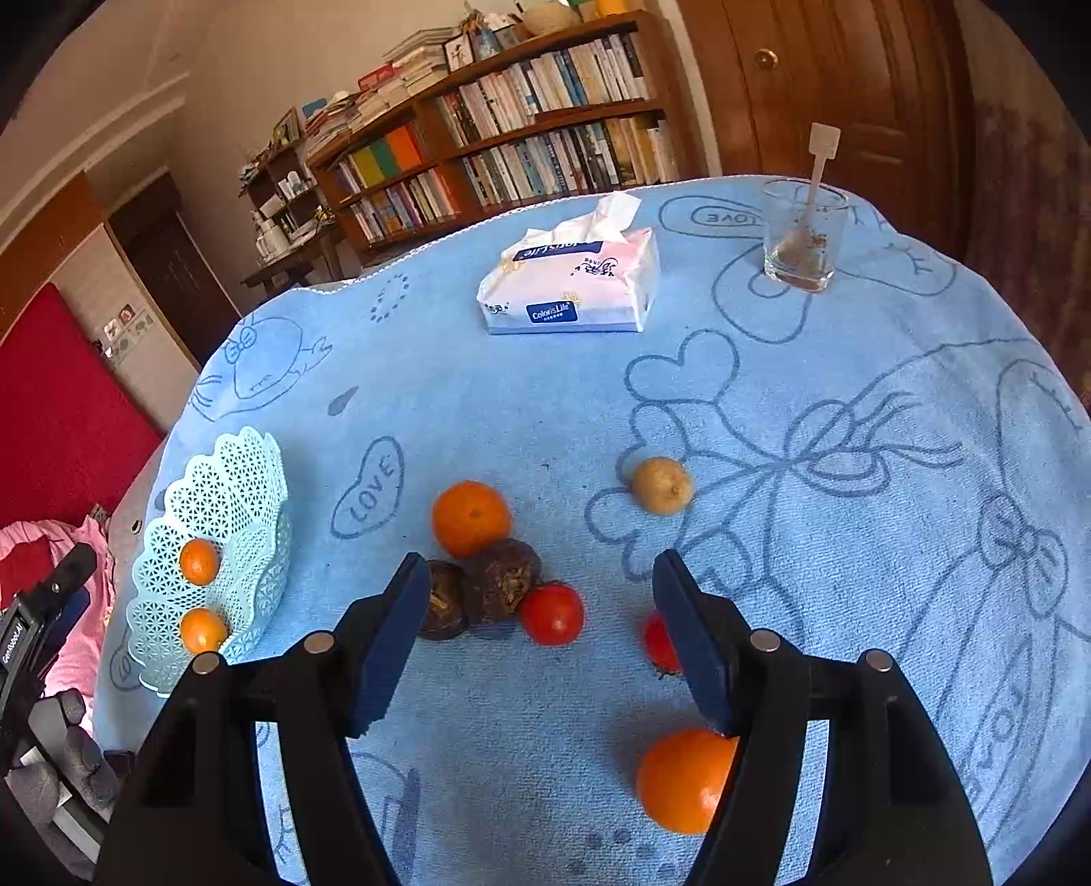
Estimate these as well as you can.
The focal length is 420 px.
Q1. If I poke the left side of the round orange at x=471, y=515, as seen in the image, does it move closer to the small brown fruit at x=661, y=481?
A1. yes

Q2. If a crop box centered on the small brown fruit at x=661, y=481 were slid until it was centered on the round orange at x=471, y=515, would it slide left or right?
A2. left

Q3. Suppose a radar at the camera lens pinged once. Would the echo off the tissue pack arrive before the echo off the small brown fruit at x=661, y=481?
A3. no

